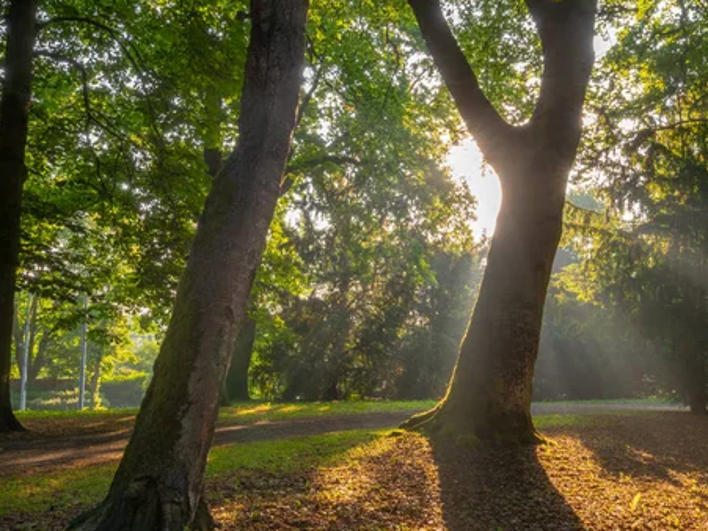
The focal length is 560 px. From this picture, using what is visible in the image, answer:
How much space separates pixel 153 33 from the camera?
12.3 m

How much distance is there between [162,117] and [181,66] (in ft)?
4.17

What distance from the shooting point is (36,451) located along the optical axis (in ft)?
32.9

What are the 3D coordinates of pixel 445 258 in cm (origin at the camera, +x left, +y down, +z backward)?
(-457, -35, -2748)

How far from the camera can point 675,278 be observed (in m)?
11.9

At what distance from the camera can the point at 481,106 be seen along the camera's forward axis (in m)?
8.99

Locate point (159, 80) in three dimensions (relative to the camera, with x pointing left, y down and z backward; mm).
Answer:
(3803, -3617, -11236)

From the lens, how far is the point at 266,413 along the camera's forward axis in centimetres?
1602

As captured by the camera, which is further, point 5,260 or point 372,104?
point 372,104

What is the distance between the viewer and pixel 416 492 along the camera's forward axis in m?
5.74

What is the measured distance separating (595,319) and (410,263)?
26.0 feet

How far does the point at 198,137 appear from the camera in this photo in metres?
13.3

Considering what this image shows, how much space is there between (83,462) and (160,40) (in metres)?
8.73

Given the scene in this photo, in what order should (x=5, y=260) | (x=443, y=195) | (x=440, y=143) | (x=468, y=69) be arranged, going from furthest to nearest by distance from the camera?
(x=443, y=195) > (x=440, y=143) > (x=5, y=260) > (x=468, y=69)

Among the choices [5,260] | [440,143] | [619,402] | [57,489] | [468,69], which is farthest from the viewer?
[619,402]

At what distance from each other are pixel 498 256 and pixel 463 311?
63.8 ft

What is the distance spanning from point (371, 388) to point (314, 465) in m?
19.5

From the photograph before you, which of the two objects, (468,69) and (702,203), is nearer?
(468,69)

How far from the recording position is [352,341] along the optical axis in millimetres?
25395

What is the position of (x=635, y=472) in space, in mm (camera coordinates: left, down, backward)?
(-3629, 2665, -6907)

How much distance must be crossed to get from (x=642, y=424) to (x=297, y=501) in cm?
875

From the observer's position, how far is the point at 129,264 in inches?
573

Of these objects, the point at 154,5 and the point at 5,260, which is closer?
the point at 5,260
